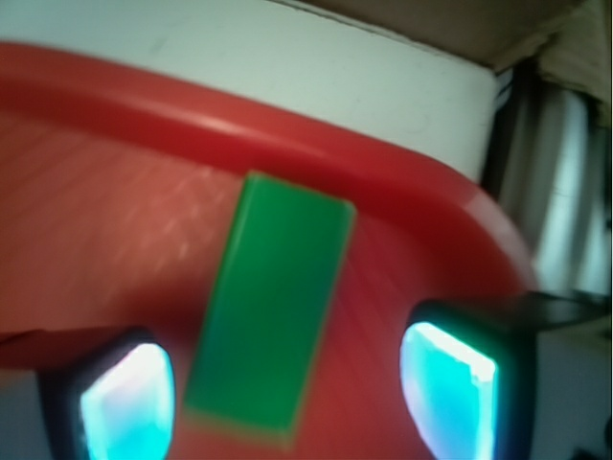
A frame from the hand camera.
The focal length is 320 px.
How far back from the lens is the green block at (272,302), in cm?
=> 8.1 centimeters
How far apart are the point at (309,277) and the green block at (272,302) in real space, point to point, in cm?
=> 1.2 centimeters
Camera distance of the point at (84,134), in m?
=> 0.090 meters
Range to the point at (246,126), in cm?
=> 8.3 centimeters
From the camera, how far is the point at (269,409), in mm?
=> 79 millimeters
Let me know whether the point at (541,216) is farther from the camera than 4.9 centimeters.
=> yep
